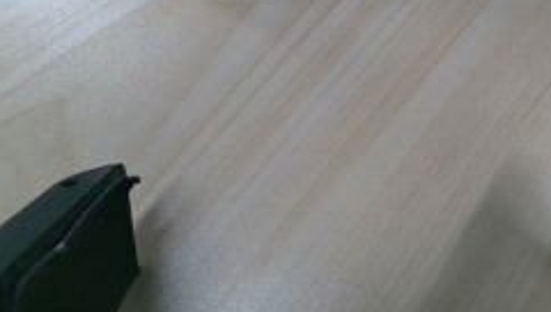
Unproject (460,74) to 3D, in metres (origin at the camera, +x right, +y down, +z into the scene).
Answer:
(0.046, -0.020, 0.120)

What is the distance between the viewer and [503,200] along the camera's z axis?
0.344 ft

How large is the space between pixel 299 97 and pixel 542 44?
0.212ft

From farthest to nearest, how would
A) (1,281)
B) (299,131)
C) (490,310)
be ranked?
(299,131) → (490,310) → (1,281)

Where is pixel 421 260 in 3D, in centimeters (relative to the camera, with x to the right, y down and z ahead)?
(3.0, 2.1, 10.0)

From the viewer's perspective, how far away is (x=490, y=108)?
116 mm

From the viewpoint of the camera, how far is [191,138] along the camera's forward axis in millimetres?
115

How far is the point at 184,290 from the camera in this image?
99mm

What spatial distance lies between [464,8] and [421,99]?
0.033m

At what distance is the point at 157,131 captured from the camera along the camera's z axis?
4.59 inches

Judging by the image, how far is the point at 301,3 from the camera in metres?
0.133

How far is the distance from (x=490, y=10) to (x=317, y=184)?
0.228 ft

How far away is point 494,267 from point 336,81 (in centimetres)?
5.5

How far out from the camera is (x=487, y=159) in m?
0.110

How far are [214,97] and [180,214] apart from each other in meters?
0.030

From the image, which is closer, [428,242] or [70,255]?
[70,255]

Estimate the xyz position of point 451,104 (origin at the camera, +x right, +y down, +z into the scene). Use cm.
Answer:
(4.2, -1.2, 11.7)

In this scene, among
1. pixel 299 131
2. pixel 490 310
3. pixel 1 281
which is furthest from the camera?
pixel 299 131

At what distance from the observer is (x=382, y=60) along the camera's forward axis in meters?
0.123

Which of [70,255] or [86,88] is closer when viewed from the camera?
[70,255]

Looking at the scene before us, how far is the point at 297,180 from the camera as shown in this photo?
0.109m

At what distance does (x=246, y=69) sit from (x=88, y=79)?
1.53 inches

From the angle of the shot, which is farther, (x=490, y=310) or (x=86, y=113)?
(x=86, y=113)
